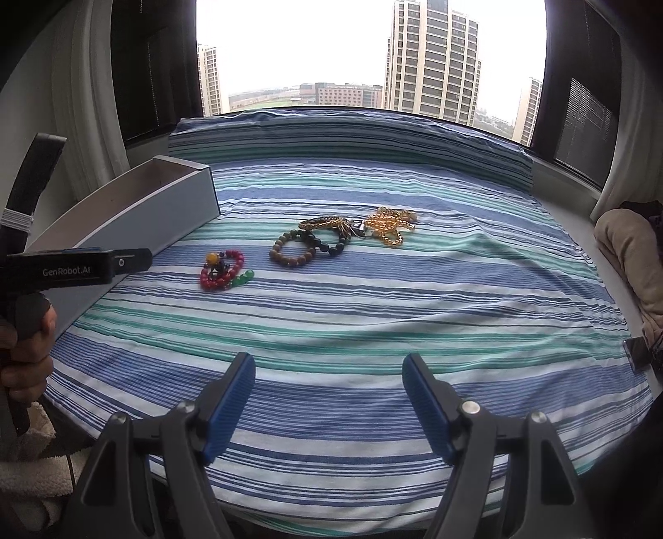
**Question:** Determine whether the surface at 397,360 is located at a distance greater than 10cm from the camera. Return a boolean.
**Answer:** True

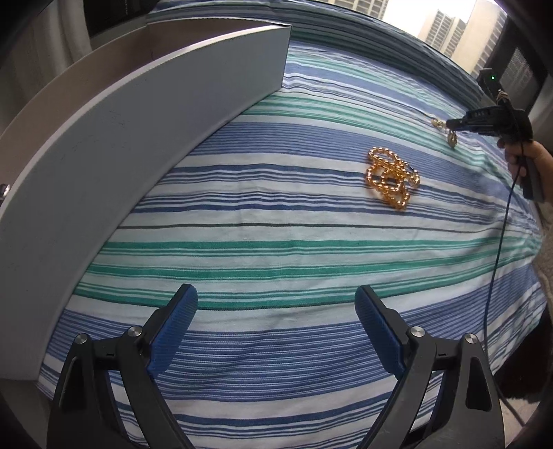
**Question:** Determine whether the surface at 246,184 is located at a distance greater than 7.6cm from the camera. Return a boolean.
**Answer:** True

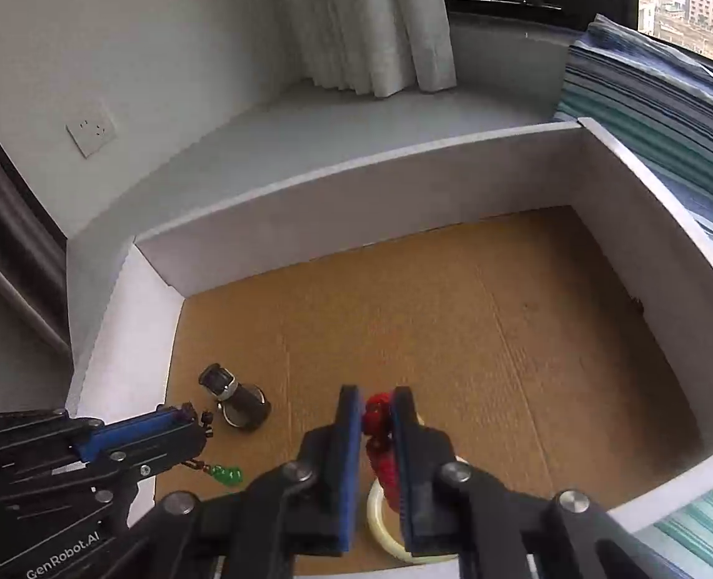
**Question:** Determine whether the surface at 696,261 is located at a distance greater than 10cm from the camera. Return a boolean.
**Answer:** True

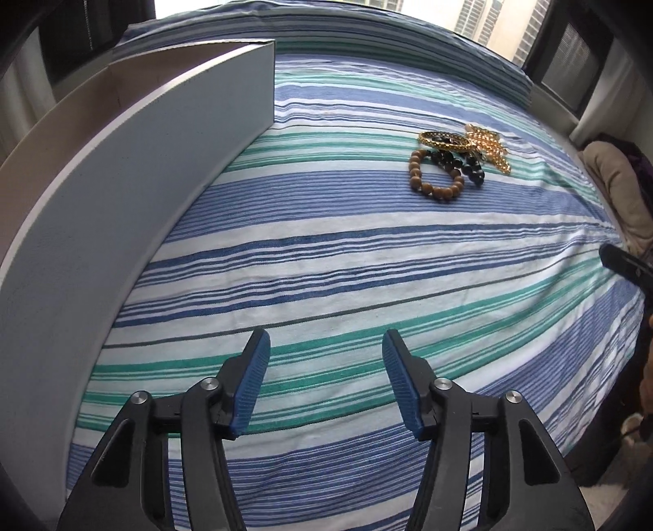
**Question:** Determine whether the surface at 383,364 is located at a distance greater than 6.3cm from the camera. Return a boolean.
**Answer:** True

